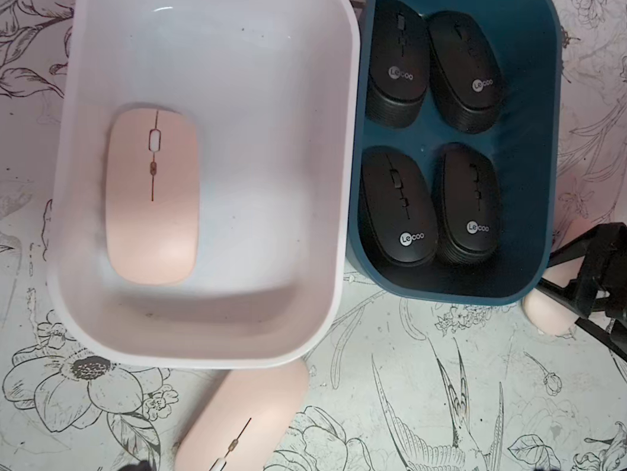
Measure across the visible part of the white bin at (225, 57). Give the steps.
Actual size: about 16.2 cm
Edges: (62, 131), (349, 159)
Size in the image = sqrt((349 - 62)^2 + (159 - 131)^2) = 288 px
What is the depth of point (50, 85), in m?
0.269
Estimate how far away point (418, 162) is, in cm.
34.4
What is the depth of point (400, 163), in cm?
32.0
